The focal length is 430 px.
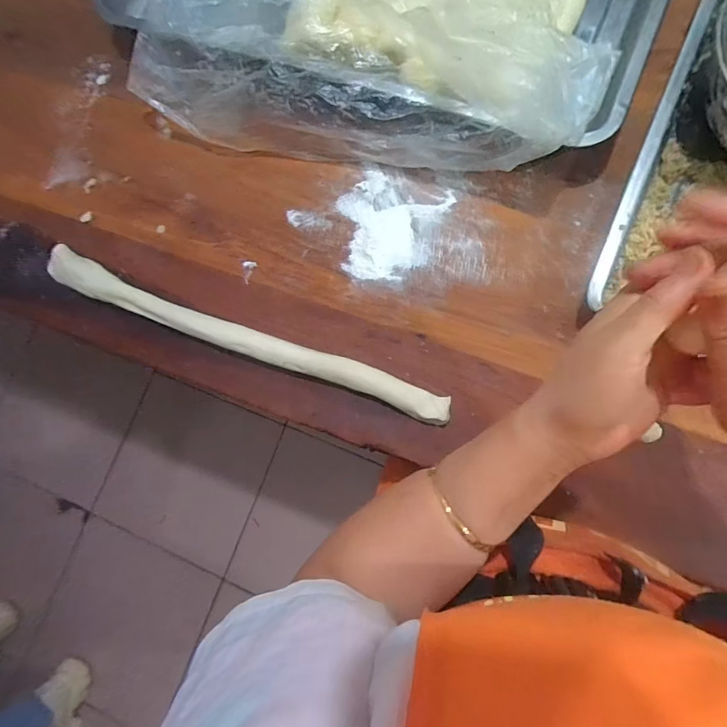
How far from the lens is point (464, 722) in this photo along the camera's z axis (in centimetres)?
14.5

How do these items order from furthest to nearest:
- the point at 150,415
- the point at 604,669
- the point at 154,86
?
the point at 150,415, the point at 154,86, the point at 604,669

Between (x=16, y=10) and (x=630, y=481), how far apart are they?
33.16 inches

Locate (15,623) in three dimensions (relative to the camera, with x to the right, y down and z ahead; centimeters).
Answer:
(-93.6, 69.9, 114.4)

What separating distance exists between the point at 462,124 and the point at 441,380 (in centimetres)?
23.9

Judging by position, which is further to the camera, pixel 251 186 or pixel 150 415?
pixel 150 415

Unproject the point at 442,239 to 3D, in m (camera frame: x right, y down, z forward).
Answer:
(0.082, -0.128, 0.439)

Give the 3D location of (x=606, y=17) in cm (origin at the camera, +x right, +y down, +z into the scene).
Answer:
(25.7, -36.6, 45.0)

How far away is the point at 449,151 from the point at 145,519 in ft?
4.05

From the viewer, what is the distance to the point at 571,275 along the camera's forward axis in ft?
1.37

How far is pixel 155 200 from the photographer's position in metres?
0.48

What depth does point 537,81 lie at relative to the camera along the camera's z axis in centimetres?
34.2

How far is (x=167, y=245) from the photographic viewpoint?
470 mm

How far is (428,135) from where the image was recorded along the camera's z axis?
41.4cm

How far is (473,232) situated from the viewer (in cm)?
43.5

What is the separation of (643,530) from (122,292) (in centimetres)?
55.9

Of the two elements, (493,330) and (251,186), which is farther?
(251,186)

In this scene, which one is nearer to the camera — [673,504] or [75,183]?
[673,504]

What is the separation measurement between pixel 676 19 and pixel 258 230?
0.49m

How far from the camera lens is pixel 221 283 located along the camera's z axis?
1.494 feet

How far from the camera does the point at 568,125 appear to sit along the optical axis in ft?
1.17

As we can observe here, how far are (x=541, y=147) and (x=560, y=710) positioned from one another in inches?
15.36

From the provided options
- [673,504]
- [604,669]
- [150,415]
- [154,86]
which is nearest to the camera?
[604,669]
